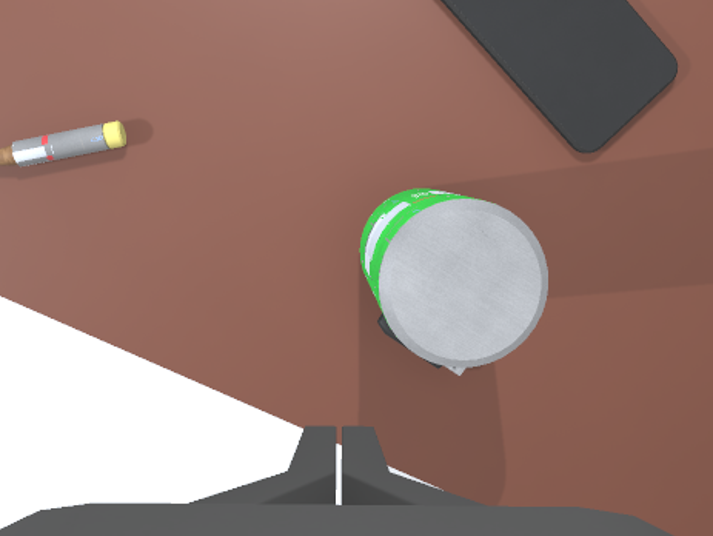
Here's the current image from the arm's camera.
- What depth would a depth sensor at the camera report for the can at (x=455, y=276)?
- 28.7 centimetres
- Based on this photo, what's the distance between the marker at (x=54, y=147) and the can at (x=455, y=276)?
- 22.0 centimetres
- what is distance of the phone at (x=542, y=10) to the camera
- 38.7 centimetres
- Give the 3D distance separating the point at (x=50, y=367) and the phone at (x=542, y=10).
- 32.2 centimetres
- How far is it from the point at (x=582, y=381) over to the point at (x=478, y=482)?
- 8.2 centimetres
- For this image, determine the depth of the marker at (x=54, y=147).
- 37.7 centimetres
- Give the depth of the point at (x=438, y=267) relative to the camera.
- 28.6 centimetres
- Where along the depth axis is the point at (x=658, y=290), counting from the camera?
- 42.0 centimetres
